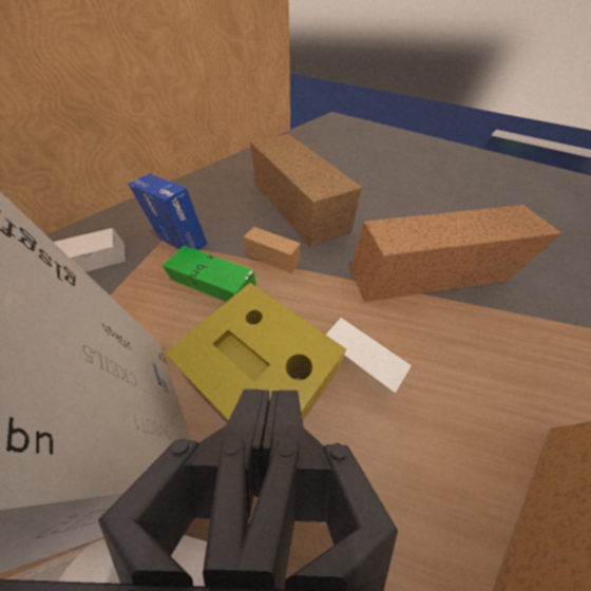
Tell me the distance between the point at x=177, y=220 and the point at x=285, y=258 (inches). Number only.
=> 4.7
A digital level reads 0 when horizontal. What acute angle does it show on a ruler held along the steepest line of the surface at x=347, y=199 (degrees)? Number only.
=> 90
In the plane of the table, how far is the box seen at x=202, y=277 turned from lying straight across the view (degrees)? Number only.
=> 24
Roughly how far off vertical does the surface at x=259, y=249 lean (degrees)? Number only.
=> 1
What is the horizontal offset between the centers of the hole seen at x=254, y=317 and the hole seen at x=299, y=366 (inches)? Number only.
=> 1.9
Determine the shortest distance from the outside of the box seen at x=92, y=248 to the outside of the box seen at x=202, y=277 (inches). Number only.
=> 2.8
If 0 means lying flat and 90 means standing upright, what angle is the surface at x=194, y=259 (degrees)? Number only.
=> 0
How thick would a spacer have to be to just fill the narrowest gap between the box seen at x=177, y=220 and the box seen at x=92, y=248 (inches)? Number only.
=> 1.6
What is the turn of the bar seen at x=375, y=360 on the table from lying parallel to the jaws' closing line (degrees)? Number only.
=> 40
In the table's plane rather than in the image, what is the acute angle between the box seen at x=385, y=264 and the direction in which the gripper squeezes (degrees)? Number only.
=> 11
